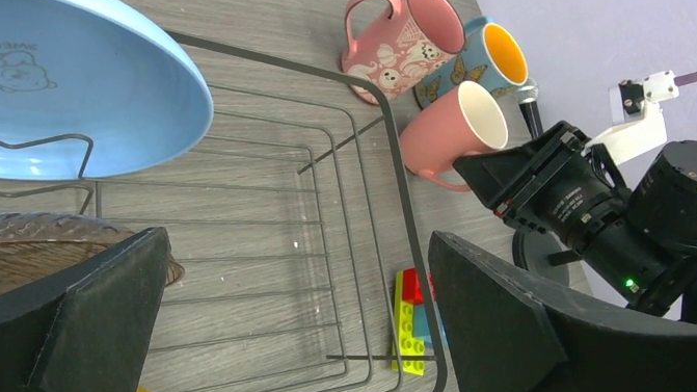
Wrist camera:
1. If a hook dragged the light blue plate @ <6, 51> horizontally until it reached the nearer side edge of the picture, would it move right or left?
Left.
2. Scanning the image from left to right, would you reach the plain salmon mug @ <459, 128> after or before the gripper?
After.
3. If a marble started at the plain salmon mug and rolled straight toward the right edge of the photo, would it cross the photo's centre line?
No.
